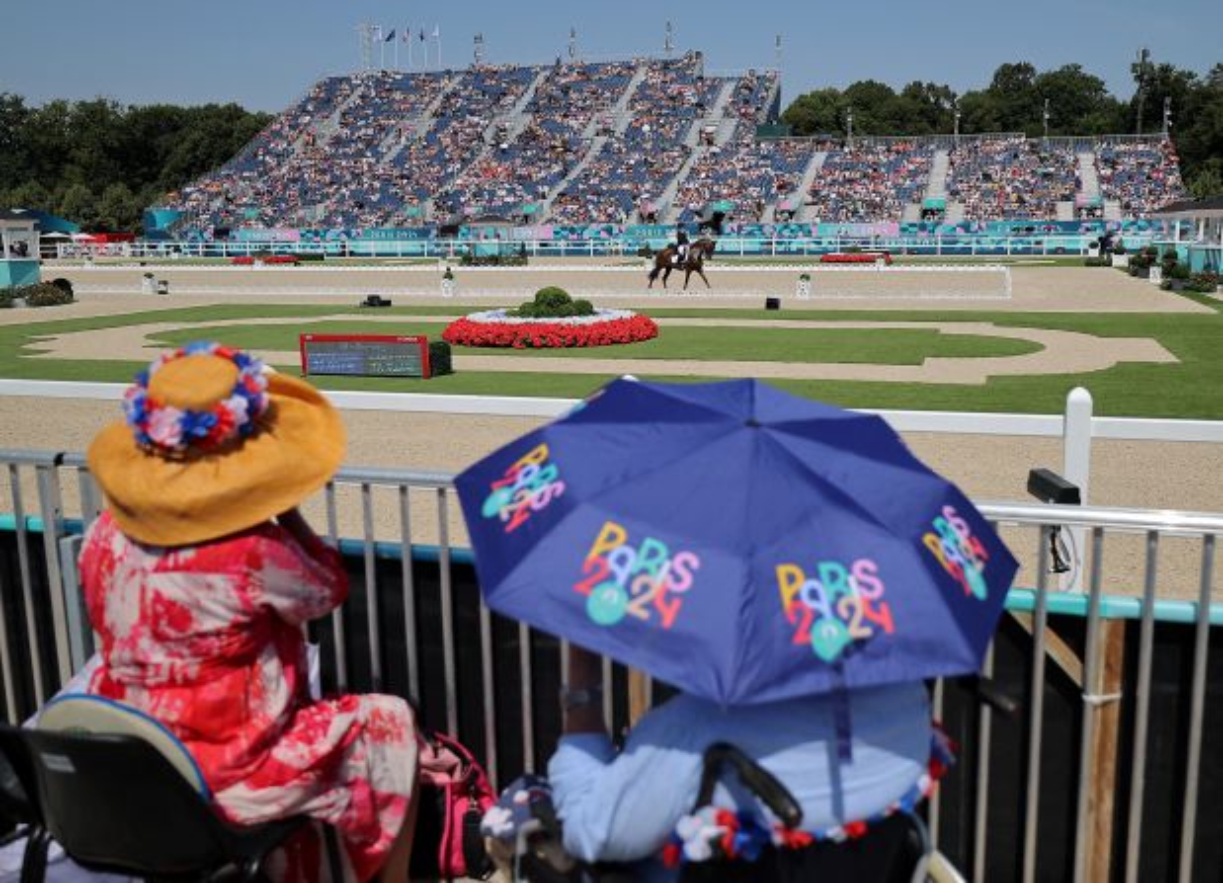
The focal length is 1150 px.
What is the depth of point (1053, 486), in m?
5.25
